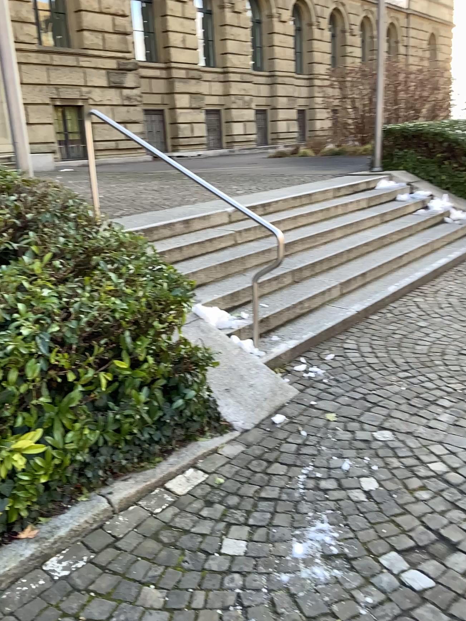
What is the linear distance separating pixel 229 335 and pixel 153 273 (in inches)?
40.3

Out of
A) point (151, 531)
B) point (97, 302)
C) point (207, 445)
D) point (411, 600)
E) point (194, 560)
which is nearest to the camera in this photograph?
point (411, 600)

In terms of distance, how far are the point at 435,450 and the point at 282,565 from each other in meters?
1.16

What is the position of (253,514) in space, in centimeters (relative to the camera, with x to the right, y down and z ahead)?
(9, 91, 252)

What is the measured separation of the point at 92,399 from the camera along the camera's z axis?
2577 millimetres

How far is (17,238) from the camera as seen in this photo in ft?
9.97

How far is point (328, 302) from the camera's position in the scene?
4.98m

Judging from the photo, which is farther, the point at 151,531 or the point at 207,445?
the point at 207,445

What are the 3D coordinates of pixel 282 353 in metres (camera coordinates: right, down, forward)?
(0.36, 0.31, 4.11)

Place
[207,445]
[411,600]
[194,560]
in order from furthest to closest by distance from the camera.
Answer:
[207,445], [194,560], [411,600]

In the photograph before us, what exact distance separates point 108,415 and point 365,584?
4.26 feet

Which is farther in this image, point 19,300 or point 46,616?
point 19,300

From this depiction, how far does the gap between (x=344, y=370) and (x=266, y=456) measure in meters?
1.20

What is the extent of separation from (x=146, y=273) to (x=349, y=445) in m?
1.43

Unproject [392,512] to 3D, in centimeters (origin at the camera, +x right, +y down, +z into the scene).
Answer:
(69, 88, 248)

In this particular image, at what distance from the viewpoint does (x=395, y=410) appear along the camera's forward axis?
3.40 metres

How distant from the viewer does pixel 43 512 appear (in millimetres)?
2435

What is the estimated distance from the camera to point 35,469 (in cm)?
233

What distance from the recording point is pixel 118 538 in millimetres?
2390

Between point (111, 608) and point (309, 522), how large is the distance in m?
0.88

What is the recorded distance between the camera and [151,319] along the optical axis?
9.58 ft

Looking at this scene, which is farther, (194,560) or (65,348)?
(65,348)

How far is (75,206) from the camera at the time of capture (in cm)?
345
